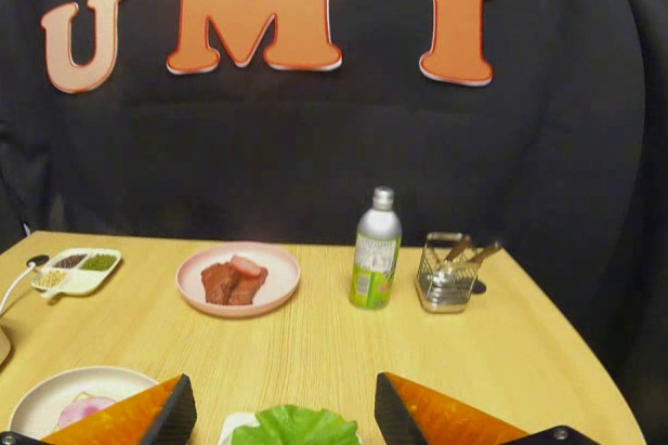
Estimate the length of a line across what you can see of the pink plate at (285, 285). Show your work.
Real span ≈ 20.6 cm
Opposite edges: (177, 279), (299, 279)
Span in the image = 299 − 177 = 122 px
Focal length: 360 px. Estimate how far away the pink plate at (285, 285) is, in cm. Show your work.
Depth = focal length × real span / span in the image = 360 × 20.6 / 122 = 60.8 cm
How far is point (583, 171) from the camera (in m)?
0.612
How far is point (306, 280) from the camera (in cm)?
59.2
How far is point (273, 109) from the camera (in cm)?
68.9
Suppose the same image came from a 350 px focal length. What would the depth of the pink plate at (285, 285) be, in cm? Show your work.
Depth = focal length × real span / span in the image = 350 × 20.6 / 122 = 59.1 cm
